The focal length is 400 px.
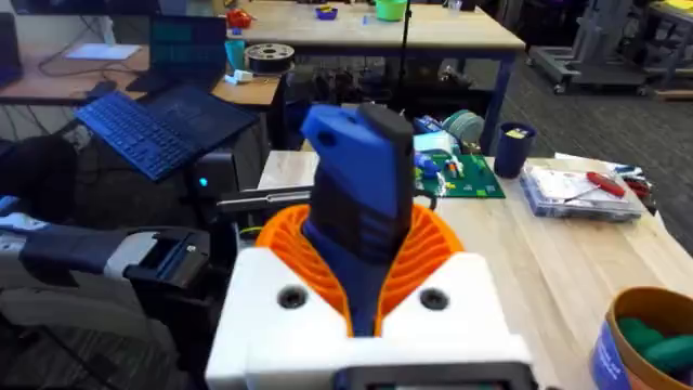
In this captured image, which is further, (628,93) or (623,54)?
(623,54)

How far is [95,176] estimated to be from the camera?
231.8 centimetres

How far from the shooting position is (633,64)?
361.0 cm

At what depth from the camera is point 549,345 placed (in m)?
0.526

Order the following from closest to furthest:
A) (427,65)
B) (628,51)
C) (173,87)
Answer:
(173,87) < (427,65) < (628,51)

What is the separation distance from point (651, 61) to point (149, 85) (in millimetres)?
4269

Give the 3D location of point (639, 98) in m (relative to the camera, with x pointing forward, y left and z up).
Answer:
(3.382, -2.463, 0.782)

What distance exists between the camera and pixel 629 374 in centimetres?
42.8

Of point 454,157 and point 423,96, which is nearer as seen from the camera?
point 454,157

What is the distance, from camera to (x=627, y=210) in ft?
2.341

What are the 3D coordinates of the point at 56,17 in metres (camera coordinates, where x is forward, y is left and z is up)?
(1.836, 1.368, 0.797)

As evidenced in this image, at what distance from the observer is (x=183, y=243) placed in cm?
38.3

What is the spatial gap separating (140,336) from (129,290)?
0.255 ft

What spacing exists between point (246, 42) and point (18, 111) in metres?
1.373

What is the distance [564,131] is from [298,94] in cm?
194.7

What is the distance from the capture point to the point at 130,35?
6.012ft

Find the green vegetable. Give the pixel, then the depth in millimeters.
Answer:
(663, 346), 445 millimeters

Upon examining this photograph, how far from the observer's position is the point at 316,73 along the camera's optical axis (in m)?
2.786
